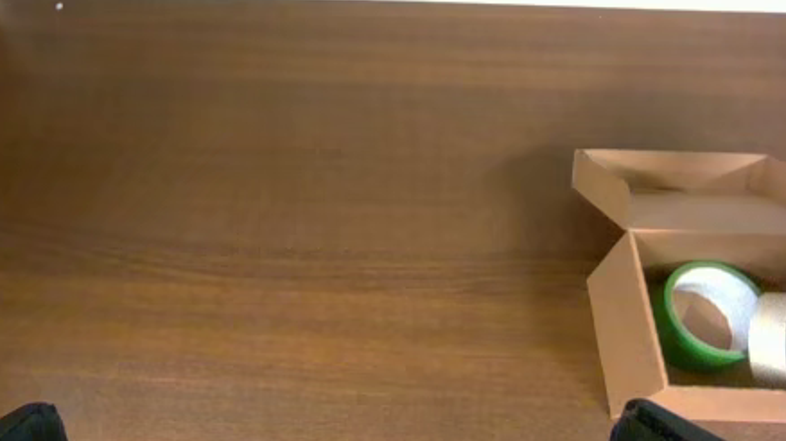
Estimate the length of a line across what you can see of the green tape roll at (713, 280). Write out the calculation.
Physical span ≈ 9.6 cm
Opposite edges: (706, 262), (706, 371)
Span in the image = 371 − 262 = 109 px
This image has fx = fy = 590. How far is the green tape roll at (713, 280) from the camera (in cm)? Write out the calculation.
Distance = focal length × physical span ÷ span in the image = 590 × 9.6 ÷ 109 = 52.0 cm
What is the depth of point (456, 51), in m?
0.730
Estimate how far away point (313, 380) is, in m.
0.525
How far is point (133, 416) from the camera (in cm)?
51.0
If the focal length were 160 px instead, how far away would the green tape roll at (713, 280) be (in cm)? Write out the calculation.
Distance = focal length × physical span ÷ span in the image = 160 × 9.6 ÷ 109 = 14.1 cm
